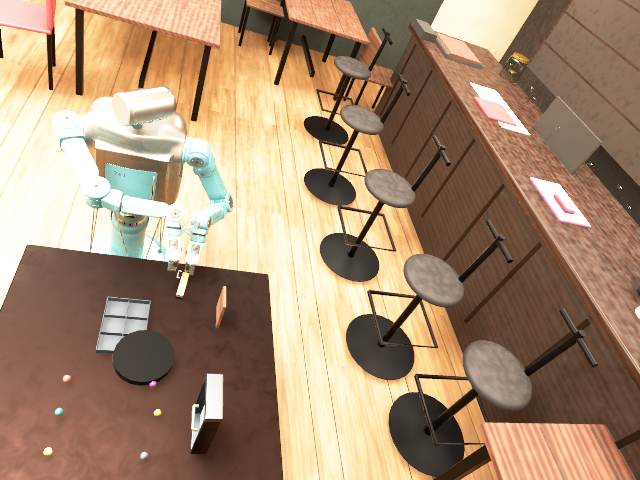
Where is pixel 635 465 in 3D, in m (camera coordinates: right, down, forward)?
(1.365, 0.976, 2.003)

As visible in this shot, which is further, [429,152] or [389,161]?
[389,161]

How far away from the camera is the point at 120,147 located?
69.70 inches

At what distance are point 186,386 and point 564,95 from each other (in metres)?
4.22

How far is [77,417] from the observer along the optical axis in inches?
55.37

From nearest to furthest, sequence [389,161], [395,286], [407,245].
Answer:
[395,286], [407,245], [389,161]

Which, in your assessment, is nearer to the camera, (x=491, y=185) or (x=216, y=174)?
(x=216, y=174)

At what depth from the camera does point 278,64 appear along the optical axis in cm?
533.1

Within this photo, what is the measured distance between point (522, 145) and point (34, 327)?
314.6 cm

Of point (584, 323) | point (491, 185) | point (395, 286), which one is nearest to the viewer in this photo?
point (584, 323)

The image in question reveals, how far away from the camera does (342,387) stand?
8.761ft

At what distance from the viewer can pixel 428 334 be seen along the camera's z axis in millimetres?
3199

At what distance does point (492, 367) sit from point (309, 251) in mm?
1571

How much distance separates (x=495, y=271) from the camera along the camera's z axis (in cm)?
298.6

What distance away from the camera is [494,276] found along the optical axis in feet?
9.80

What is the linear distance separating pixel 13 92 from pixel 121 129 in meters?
2.38

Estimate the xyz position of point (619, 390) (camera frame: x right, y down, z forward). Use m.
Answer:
(1.370, 0.688, 2.117)

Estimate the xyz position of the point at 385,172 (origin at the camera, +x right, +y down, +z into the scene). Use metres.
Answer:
(0.432, -0.445, 3.052)

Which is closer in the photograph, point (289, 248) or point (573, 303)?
point (573, 303)

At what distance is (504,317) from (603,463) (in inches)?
39.05

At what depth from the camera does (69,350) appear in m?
1.54

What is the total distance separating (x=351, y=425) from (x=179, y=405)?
126.4 centimetres

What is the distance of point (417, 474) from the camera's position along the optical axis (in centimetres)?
246.2
